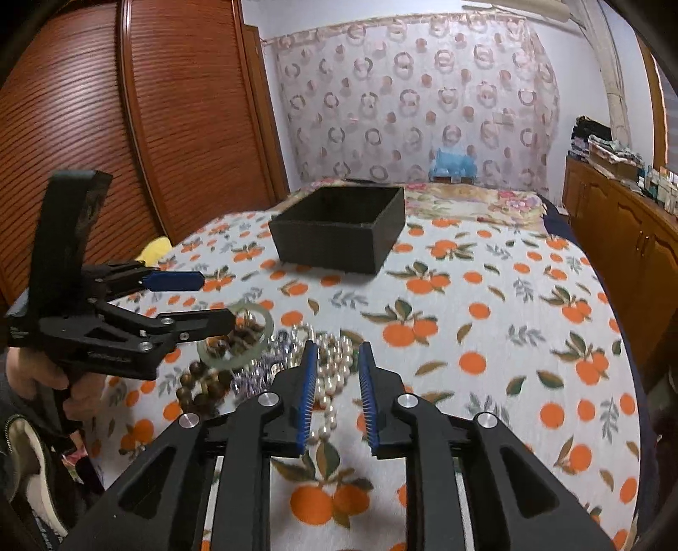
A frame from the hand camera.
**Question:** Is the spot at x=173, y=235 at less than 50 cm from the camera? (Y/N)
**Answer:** N

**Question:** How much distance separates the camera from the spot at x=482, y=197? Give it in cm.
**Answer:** About 112.7 cm

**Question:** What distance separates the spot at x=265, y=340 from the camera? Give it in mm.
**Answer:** About 201 mm

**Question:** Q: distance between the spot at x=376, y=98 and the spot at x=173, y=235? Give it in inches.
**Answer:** About 70.1 in

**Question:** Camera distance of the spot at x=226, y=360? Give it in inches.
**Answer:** About 7.4 in

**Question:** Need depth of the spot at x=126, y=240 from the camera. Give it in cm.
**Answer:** About 71.2 cm

